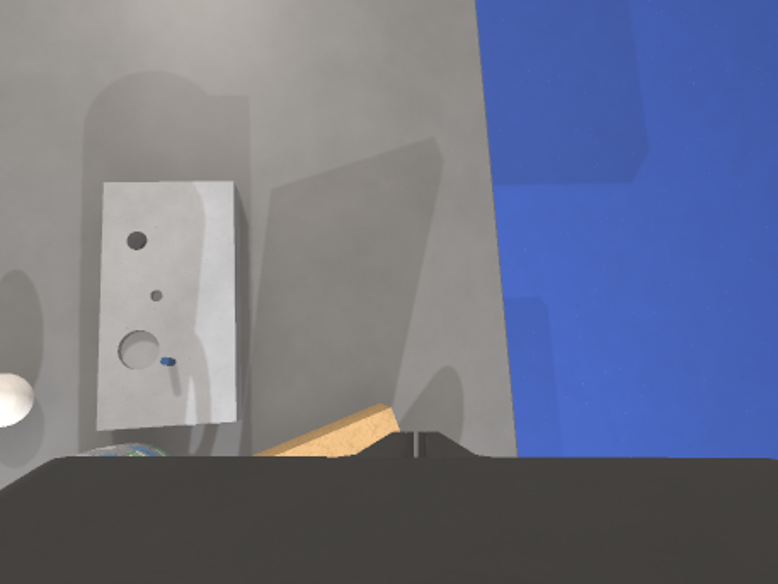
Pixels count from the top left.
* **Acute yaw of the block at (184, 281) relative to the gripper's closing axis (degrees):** 86 deg
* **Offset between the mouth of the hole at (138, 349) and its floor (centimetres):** 0.8 centimeters
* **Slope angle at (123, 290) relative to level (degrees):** 0 deg
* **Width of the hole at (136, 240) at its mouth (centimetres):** 1.7 centimeters
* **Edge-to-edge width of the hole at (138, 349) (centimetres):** 3.3 centimeters
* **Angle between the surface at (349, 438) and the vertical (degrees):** 89 deg
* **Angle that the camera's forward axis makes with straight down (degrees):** 11 deg
